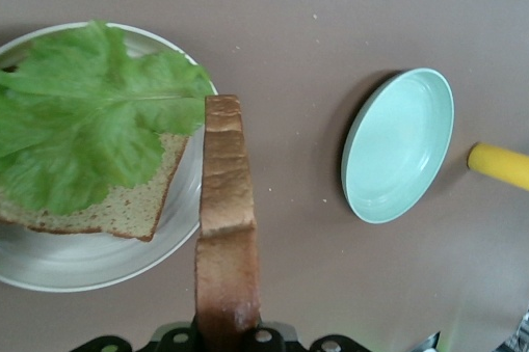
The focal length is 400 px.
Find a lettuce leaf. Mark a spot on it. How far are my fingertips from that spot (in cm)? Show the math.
Where the fingertips would meet: at (230, 306), depth ~ 16.4 cm
Lettuce leaf: at (59, 129), depth ~ 25.3 cm
Ahead = object depth - fingertip depth = 25.3 - 16.4 = 8.9 cm
Right of the fingertips ~ -11.3 cm
Down from the fingertips ~ -7.8 cm
Straight-line distance = sqrt(ahead**2 + right**2 + down**2) = sqrt(8.9**2 + (-11.3)**2 + (-7.8)**2) = 16.4 cm
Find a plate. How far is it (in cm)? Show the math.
Location: (399, 138)
Opposite edges: (360, 217), (434, 69)
Apparent size = sqrt((434 - 360)**2 + (217 - 69)**2) = 165 px
Physical size ~ 20.2 cm
Distance from the camera = focal length * physical size / apparent size = 400 * 20.2 / 165 = 49.0 cm
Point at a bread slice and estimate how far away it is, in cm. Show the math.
Location: (226, 255)
Opposite edges: (196, 246), (256, 246)
Apparent size = 256 - 196 = 60 px
Physical size ~ 1.9 cm
Distance from the camera = focal length * physical size / apparent size = 400 * 1.9 / 60 = 12.7 cm
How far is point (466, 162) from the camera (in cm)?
68.0
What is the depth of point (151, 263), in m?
0.338
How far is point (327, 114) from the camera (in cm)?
44.2
